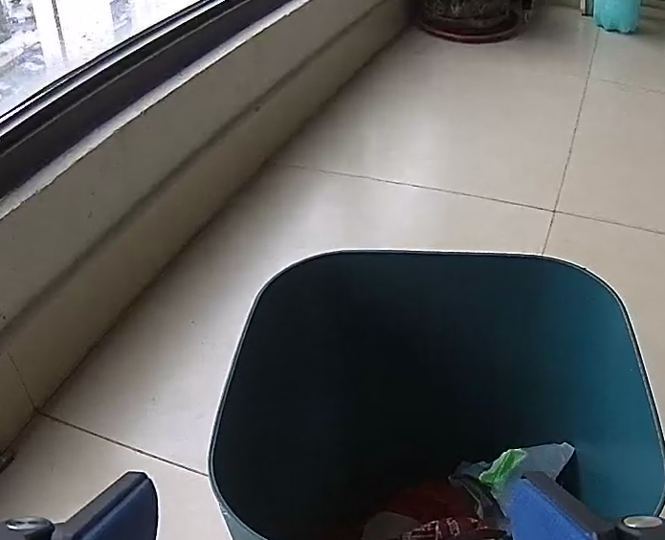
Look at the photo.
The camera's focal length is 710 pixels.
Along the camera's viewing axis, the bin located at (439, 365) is 49.9 centimetres out.
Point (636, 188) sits 108.3 centimetres from the camera.
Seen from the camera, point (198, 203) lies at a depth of 101.3 centimetres.
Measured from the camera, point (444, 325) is 48.1 centimetres away.
